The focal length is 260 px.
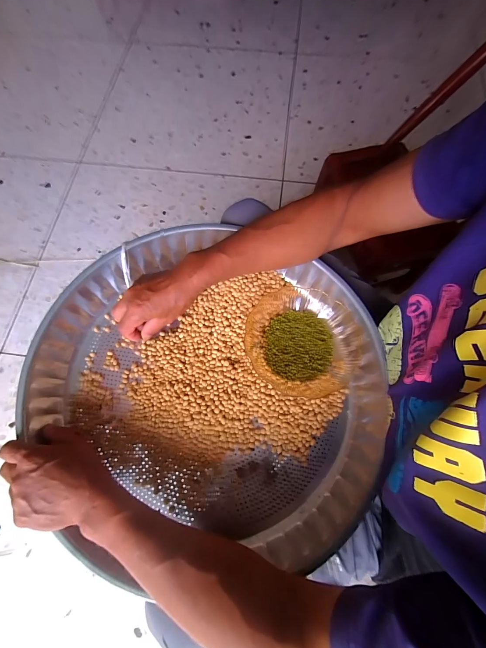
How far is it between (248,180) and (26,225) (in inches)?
37.35

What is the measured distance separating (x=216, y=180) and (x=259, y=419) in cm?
112.0

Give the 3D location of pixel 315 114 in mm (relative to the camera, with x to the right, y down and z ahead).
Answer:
(342, -987, 1378)

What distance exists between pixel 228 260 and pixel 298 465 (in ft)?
1.028

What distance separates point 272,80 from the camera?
1444 mm

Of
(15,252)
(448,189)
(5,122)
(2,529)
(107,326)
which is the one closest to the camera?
(448,189)

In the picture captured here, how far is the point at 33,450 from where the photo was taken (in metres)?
0.280

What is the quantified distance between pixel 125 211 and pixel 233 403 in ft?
3.453

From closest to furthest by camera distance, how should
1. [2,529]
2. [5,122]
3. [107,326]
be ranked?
[107,326] → [2,529] → [5,122]

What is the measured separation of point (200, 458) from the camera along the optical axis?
1.169 feet

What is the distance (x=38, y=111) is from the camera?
4.594ft

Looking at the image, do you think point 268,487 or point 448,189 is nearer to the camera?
point 448,189

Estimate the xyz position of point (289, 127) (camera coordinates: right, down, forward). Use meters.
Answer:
(0.214, -0.900, 1.329)

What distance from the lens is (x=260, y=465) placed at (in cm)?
36.1

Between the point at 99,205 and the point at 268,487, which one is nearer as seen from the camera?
the point at 268,487

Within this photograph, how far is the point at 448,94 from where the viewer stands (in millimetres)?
751

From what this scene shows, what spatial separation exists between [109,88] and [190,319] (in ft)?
5.483

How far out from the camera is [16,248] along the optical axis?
1020 millimetres

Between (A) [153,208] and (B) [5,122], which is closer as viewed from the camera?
(A) [153,208]

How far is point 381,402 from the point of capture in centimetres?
35.4

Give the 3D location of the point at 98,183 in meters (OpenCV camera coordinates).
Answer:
(-0.634, -0.598, 1.165)

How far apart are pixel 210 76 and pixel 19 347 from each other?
1.646 meters

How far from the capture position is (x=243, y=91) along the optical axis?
1.434 metres
